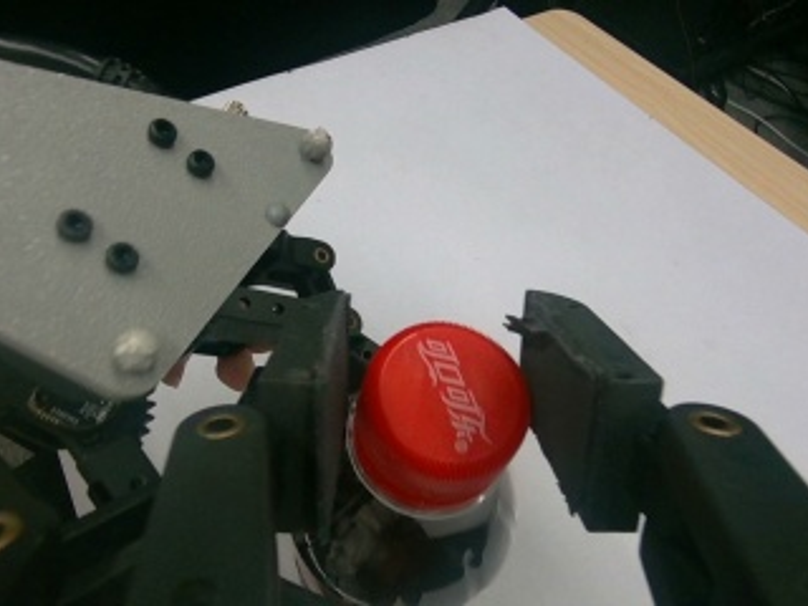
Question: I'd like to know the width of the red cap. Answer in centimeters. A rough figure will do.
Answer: 3 cm

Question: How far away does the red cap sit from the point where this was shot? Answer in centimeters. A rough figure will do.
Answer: 10 cm

